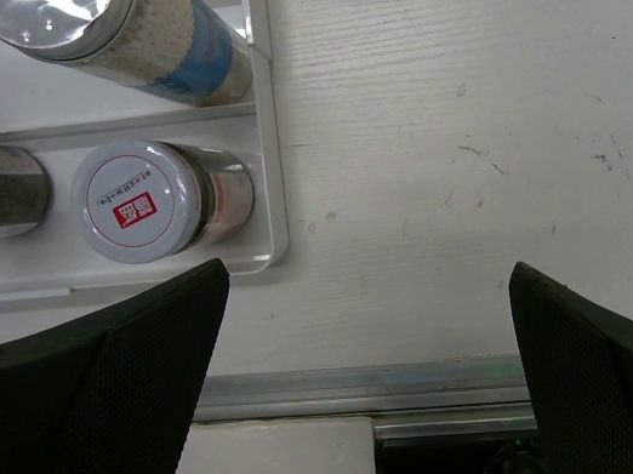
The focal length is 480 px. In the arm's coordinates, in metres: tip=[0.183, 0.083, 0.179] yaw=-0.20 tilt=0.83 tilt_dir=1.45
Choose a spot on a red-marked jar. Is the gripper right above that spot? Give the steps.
Red-marked jar: pixel (135, 200)
Going straight down, the gripper lands at: (397, 229)
Offset right in the image: about -0.121 m
Offset up in the image: about 0.020 m
Image right, in the arm's axes = (cos(yaw), sin(yaw)) = (cos(-0.20), sin(-0.20)) = (0.980, -0.199)
Image up, in the arm's axes = (-sin(yaw), cos(yaw)) = (0.199, 0.980)
Move = offset right * image right + offset up * image up = -0.121 * (0.980, -0.199) + 0.020 * (0.199, 0.980) = (-0.115, 0.044) m
Goal = tip + move = (0.183, 0.083) + (-0.115, 0.044) = (0.068, 0.127) m
Length of the move = sqrt((-0.115)^2 + 0.044^2) = 0.123 m
Lined up (within 0.02 m)? 0.123 >= 0.02, so no
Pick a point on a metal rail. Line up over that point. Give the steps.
Metal rail: pixel (363, 383)
Going straight down, the gripper lands at: (397, 229)
Offset right in the image: about -0.023 m
Offset up in the image: about -0.109 m
Image right, in the arm's axes = (cos(yaw), sin(yaw)) = (cos(-0.20), sin(-0.20)) = (0.980, -0.199)
Image up, in the arm's axes = (-sin(yaw), cos(yaw)) = (0.199, 0.980)
Move = offset right * image right + offset up * image up = -0.023 * (0.980, -0.199) + (-0.109) * (0.199, 0.980) = (-0.044, -0.102) m
Goal = tip + move = (0.183, 0.083) + (-0.044, -0.102) = (0.139, -0.019) m
Length of the move = sqrt((-0.044)^2 + (-0.102)^2) = 0.111 m
Lined up before moving (within 0.02 m)? 0.111 >= 0.02, so no
